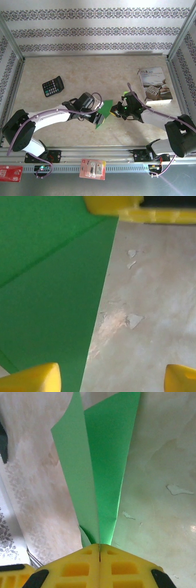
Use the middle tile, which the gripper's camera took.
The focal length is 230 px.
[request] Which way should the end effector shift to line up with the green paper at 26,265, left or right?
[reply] left
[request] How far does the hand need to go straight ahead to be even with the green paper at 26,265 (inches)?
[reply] 1.8 inches
